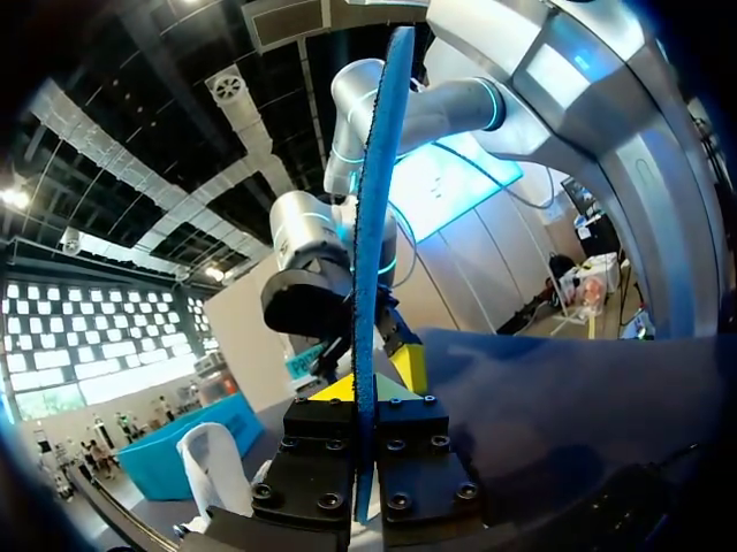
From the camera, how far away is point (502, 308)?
2.169 metres

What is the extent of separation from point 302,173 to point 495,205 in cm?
499.8

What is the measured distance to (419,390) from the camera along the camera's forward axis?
168mm

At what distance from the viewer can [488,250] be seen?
2.196 metres

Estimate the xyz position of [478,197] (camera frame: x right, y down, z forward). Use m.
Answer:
(0.836, -0.634, 1.612)

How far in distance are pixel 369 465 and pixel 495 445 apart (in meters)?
0.185

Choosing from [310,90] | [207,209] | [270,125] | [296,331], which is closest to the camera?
[296,331]

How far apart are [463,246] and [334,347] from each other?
2.218 metres

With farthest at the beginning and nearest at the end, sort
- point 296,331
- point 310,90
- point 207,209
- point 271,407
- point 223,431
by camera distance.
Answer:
point 207,209 → point 310,90 → point 271,407 → point 296,331 → point 223,431

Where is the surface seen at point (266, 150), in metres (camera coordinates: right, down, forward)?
(-2.139, -2.818, 4.339)

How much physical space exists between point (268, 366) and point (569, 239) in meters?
3.489

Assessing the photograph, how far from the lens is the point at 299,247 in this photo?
288 millimetres

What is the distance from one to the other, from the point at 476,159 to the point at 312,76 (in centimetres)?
388.1

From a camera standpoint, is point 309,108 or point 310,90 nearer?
point 310,90

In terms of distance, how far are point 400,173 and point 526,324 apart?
72.92 inches

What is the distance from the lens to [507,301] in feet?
7.120

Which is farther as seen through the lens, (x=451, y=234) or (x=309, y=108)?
(x=309, y=108)

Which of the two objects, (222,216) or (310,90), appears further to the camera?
(222,216)

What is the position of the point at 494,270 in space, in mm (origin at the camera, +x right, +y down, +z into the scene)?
(1270, -109, 2187)

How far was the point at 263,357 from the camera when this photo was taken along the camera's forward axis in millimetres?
2323

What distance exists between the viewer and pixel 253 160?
4384mm

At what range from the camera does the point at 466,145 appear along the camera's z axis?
1530 mm

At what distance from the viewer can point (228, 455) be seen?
0.117 m
